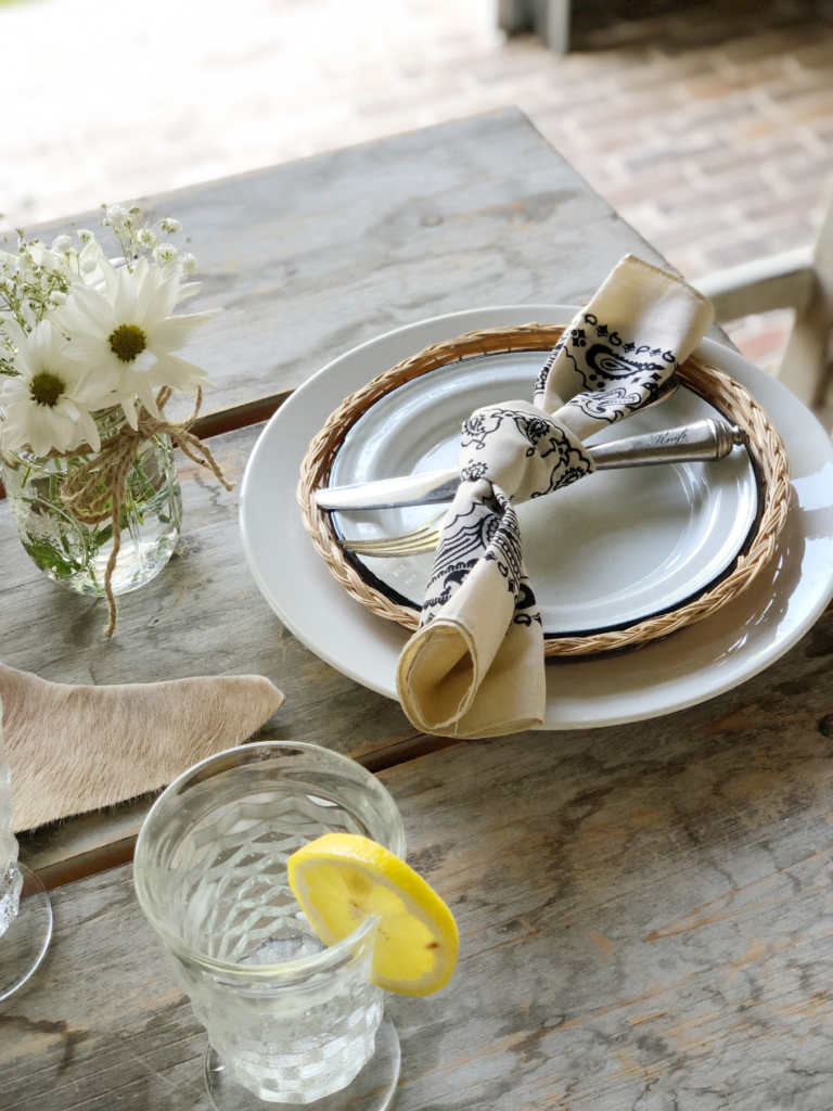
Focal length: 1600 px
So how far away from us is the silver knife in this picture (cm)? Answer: Approximately 80.8 cm.
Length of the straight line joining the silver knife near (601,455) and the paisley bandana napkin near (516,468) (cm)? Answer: Approximately 6.3 cm.
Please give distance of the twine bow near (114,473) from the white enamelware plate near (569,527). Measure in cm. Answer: Approximately 22.7 cm.
